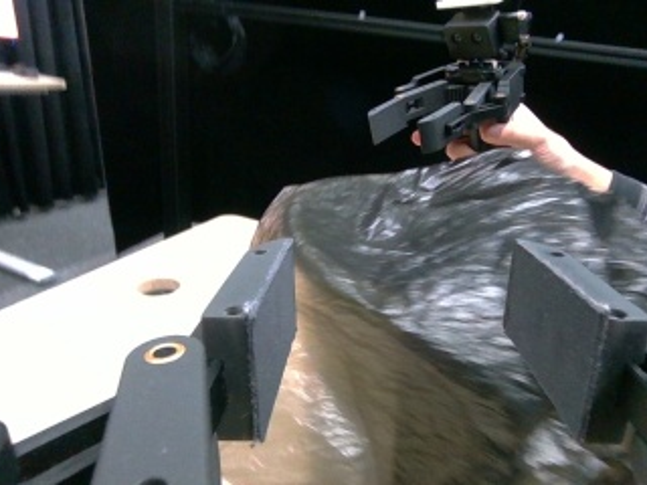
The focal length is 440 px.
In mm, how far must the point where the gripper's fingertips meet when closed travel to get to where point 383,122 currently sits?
267

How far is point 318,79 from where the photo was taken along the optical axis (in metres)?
1.44

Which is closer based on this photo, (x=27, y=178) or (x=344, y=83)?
(x=344, y=83)

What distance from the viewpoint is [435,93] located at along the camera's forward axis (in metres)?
0.36

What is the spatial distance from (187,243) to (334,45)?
3.247ft

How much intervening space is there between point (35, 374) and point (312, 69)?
4.161 ft

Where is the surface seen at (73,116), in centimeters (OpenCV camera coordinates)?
(-127.5, -65.0, 237.1)

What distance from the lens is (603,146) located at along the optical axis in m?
1.10

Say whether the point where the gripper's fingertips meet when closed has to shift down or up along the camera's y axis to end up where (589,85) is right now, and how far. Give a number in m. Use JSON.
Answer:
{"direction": "up", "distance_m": 0.406}

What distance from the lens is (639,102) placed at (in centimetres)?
103.0

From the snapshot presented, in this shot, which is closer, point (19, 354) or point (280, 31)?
point (19, 354)

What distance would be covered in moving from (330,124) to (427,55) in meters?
0.39

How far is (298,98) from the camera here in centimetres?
149.6

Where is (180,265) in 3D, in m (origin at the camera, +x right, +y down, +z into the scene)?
(-0.182, 0.030, 0.586)

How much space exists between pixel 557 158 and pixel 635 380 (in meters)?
0.35

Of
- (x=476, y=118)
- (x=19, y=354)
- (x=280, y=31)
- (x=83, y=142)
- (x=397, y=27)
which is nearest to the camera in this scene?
(x=476, y=118)

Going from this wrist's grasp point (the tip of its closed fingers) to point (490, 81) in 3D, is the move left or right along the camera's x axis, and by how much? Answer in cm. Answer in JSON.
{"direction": "right", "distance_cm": 10.7}

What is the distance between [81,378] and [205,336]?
0.38 metres

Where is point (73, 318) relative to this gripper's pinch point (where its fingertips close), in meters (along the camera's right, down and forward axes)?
(-0.270, 0.074, 0.354)

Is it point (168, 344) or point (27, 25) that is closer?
point (168, 344)

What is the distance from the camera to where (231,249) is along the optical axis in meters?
0.64

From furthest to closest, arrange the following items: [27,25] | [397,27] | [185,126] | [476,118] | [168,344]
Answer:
[27,25] → [185,126] → [397,27] → [476,118] → [168,344]

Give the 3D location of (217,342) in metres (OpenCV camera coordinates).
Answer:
(-0.017, 0.016, 0.073)

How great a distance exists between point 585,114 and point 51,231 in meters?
2.23

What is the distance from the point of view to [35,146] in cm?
224.0

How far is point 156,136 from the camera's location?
1.63 meters

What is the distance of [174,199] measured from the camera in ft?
5.65
